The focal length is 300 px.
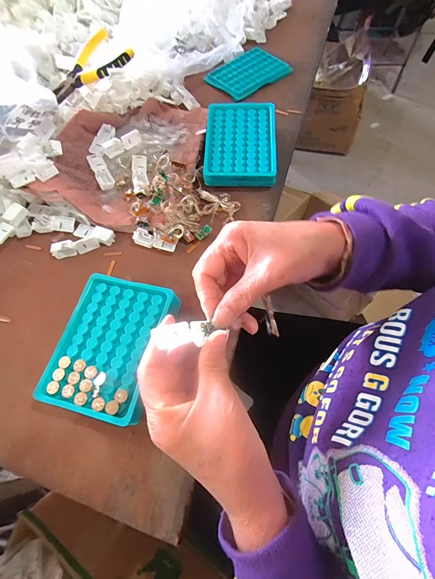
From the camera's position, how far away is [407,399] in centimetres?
21.6

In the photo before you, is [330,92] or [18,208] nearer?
[18,208]

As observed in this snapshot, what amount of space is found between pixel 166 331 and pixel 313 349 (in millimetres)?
336

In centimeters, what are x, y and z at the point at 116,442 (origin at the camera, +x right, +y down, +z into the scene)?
(-9.6, 14.4, 29.6)

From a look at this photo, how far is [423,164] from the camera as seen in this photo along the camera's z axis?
1.458 metres

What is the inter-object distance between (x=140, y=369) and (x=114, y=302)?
0.126 meters

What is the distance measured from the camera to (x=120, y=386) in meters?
0.284

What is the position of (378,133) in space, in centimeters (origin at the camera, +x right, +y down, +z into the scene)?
(81.6, -79.5, 150.1)

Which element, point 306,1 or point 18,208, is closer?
point 18,208

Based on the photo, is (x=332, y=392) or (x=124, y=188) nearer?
(x=332, y=392)

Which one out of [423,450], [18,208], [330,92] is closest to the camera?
[423,450]

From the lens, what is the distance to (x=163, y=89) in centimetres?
48.8

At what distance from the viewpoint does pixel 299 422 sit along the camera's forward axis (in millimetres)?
328

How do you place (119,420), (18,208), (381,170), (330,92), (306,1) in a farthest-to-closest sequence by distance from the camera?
(381,170), (330,92), (306,1), (18,208), (119,420)

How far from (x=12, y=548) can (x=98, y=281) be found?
528 millimetres

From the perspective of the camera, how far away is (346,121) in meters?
1.245

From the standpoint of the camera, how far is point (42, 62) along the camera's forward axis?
498 millimetres

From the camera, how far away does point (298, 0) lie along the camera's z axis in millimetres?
612

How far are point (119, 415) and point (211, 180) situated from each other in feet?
0.982

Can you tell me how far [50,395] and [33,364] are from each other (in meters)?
0.075

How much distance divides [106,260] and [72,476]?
0.744 ft

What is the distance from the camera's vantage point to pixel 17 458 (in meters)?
0.298

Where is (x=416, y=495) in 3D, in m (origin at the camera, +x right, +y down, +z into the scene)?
(0.110, 0.114, 0.175)
